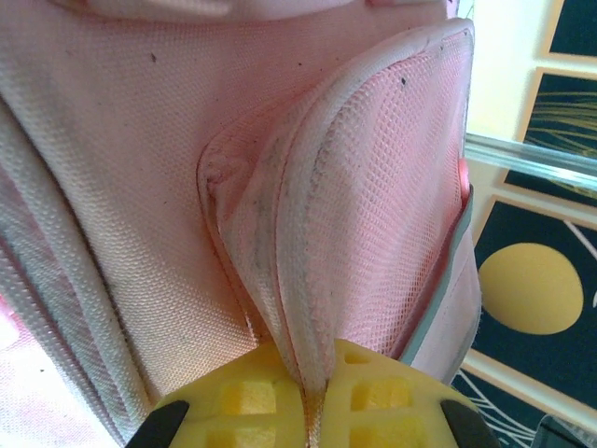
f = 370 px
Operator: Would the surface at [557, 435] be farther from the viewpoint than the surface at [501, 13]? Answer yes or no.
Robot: no
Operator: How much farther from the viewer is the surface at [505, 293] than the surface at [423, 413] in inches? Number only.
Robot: 26.2
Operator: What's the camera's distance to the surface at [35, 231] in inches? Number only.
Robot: 2.8
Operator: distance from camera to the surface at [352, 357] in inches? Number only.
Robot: 3.2
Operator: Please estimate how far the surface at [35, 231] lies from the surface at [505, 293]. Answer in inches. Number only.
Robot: 32.0
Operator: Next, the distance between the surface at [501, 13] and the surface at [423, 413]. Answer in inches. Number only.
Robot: 25.0
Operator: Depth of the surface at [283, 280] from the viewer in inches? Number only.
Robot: 2.9
